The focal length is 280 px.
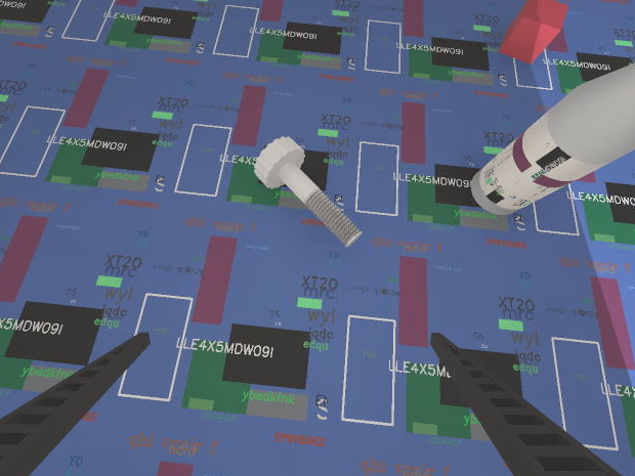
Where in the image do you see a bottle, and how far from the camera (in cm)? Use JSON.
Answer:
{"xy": [566, 142], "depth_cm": 18.5}

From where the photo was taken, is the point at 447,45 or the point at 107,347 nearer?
the point at 107,347

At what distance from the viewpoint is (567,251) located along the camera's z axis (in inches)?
10.65

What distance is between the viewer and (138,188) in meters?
0.273

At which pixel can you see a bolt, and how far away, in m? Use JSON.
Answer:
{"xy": [284, 168], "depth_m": 0.248}

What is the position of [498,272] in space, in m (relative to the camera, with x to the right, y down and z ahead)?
(0.170, 0.033, 0.262)

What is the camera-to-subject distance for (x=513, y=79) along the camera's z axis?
329 mm

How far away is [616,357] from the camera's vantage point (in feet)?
0.802

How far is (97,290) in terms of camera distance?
0.802 ft

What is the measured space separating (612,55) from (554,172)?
298 millimetres

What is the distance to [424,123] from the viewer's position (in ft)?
1.007

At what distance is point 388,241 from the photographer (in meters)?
0.267

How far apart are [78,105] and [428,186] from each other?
0.384m

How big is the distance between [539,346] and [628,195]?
0.196 metres

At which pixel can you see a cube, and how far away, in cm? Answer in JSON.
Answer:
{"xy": [534, 28], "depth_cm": 30.5}

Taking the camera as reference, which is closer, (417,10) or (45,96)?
(45,96)

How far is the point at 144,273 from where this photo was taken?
25.0 cm

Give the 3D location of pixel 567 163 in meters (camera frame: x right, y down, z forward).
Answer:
(0.174, -0.052, 0.193)

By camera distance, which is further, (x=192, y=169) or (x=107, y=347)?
(x=192, y=169)

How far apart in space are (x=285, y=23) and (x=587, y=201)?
0.395 metres
